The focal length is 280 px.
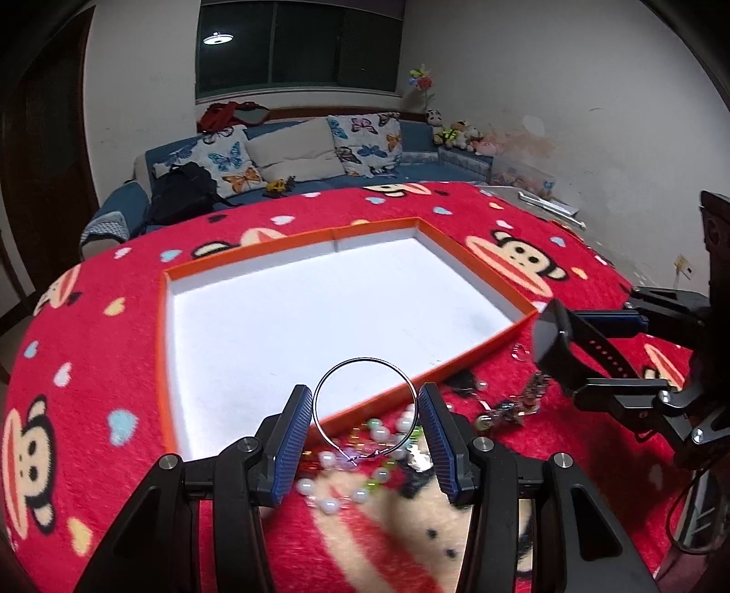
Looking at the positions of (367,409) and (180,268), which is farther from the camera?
(180,268)

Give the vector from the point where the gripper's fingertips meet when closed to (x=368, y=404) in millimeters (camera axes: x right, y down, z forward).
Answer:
(2, 13, 19)

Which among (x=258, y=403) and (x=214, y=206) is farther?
(x=214, y=206)

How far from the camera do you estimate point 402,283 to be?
10.90 inches

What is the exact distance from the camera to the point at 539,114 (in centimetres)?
134.9

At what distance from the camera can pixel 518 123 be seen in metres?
1.521

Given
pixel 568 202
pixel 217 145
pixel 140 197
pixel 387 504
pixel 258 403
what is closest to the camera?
pixel 387 504

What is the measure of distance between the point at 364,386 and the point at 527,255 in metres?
0.331

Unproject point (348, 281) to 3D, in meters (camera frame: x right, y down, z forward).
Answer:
(-0.016, -0.035, 0.270)

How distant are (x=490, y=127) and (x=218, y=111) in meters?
2.027

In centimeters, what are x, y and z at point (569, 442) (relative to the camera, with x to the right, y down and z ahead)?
(15.7, 9.6, 15.8)

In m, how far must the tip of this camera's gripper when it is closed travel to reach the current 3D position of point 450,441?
0.057

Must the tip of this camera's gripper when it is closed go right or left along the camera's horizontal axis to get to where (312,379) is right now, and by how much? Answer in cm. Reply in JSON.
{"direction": "left", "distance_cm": 3.6}

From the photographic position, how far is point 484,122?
1.740 m

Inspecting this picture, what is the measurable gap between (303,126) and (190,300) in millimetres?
1716

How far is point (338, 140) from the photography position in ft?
5.211

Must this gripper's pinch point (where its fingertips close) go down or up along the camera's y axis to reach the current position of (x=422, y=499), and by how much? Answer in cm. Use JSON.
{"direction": "down", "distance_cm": 7.0}

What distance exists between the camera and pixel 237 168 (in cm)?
132.8

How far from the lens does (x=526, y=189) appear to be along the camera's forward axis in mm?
1544

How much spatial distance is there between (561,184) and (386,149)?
4.295 feet

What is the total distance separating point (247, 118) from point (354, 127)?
0.727m

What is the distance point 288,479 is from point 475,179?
2.235 meters

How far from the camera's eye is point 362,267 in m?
0.290

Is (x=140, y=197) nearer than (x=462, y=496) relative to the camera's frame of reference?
No

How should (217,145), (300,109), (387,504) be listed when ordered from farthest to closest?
(300,109) > (217,145) > (387,504)

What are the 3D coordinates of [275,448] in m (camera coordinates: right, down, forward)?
(-0.028, 0.041, 0.078)

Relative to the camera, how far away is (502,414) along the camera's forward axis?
16.5cm
